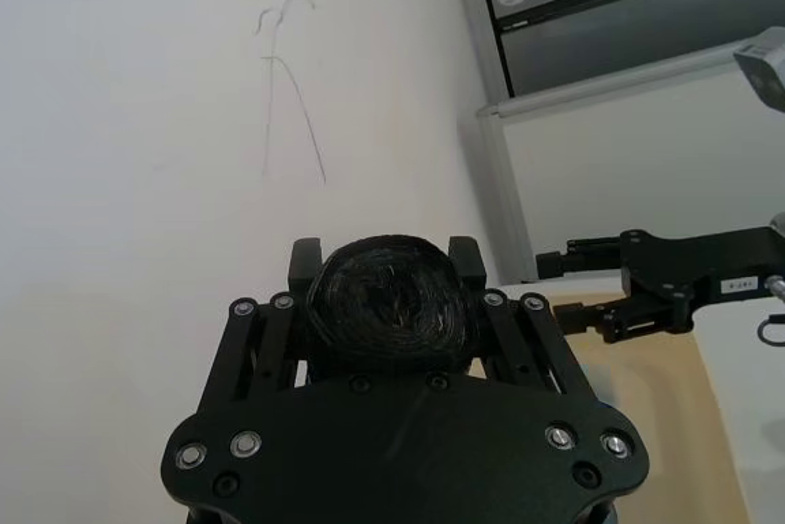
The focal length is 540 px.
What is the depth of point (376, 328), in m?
0.140
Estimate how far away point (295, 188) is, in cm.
44.4
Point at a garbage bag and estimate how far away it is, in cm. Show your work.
Location: (385, 311)
Opposite edges: (307, 310), (472, 299)
Size in the image = sqrt((472 - 307)^2 + (310 - 299)^2) = 165 px
Real size: about 4.5 cm
Depth = focal length * real size / size in the image = 540 * 4.5 / 165 = 14.7 cm
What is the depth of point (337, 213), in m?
0.504
